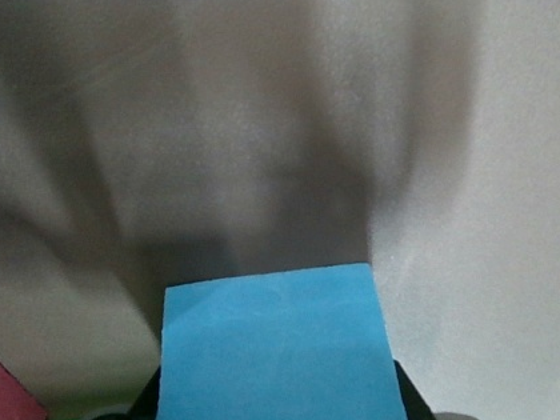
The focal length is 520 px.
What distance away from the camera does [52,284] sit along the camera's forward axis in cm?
14.9

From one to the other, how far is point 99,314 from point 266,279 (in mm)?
52

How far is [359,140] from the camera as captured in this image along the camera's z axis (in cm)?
12.6

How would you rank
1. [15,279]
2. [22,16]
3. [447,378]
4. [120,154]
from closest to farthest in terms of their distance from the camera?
1. [22,16]
2. [120,154]
3. [15,279]
4. [447,378]

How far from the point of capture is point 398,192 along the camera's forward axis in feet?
0.449

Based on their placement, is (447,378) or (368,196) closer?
(368,196)

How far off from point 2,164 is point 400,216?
3.95 inches

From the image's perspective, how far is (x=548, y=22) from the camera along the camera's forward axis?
109mm

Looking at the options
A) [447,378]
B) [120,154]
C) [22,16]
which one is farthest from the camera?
[447,378]

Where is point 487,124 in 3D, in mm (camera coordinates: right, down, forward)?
(52, -21, 125)

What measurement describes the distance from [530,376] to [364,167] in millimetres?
133

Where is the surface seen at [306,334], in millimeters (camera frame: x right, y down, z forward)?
(7, 32, 136)

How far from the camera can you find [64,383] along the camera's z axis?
180mm

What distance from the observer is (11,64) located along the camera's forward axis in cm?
10.9

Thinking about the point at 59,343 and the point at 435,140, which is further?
the point at 59,343

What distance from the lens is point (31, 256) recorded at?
14.2cm

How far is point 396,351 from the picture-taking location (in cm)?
18.3

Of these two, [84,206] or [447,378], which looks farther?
[447,378]

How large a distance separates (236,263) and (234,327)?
19mm

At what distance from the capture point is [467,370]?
7.70 inches

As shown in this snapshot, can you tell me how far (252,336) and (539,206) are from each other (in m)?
0.089

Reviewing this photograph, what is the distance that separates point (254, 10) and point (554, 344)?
16.6 cm

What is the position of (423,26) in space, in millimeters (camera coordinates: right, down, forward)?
(31, -40, 108)
